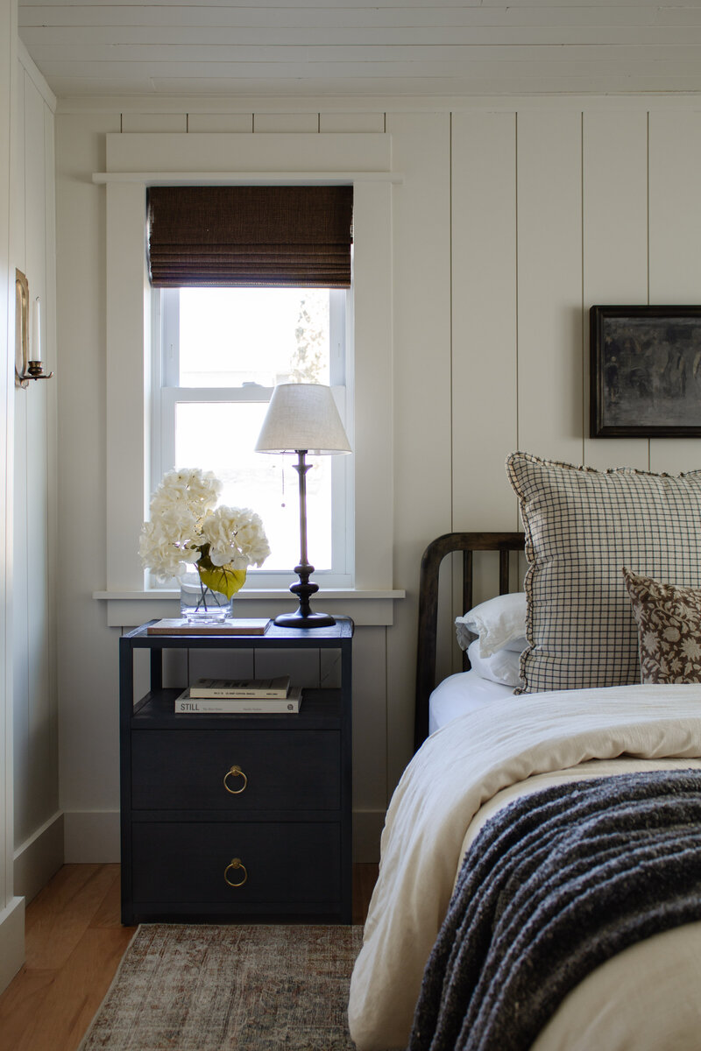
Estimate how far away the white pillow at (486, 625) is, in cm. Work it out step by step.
Opposite edges: (455, 625), (526, 625)
True size ≈ 19.7 cm
Size in pixels = 526 − 455 = 71 px
Focal length ≈ 700 px
Distance from the camera = focal length × true size / size in pixels = 700 × 19.7 / 71 = 194.2 cm
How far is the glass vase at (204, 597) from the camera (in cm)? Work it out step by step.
Opposite edges: (180, 598), (231, 598)
True size ≈ 14.6 cm
Size in pixels = 231 − 180 = 51 px
Distance from the camera = focal length × true size / size in pixels = 700 × 14.6 / 51 = 200.4 cm
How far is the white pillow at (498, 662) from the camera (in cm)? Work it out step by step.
Opposite edges: (467, 654), (519, 671)
True size ≈ 14.8 cm
Size in pixels = √((519 − 467)² + (671 − 654)²) = 55 px
Distance from the camera = focal length × true size / size in pixels = 700 × 14.8 / 55 = 188.4 cm
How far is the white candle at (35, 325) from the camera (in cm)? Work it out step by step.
Opposite edges: (36, 297), (36, 361)
True size ≈ 18.1 cm
Size in pixels = 361 − 297 = 64 px
Distance from the camera = focal length × true size / size in pixels = 700 × 18.1 / 64 = 198.0 cm
